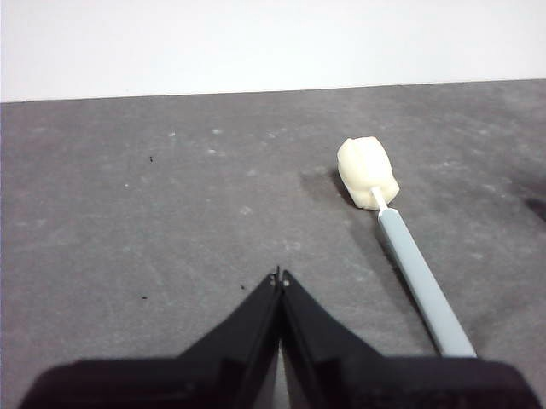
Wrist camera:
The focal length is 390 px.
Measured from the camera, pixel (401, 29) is 763 mm away.
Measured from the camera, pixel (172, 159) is 486 mm away.
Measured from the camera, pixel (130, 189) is 418 mm away.
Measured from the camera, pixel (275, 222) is 377 mm away.
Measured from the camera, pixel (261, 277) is 309 mm away.
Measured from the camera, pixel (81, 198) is 398 mm away.
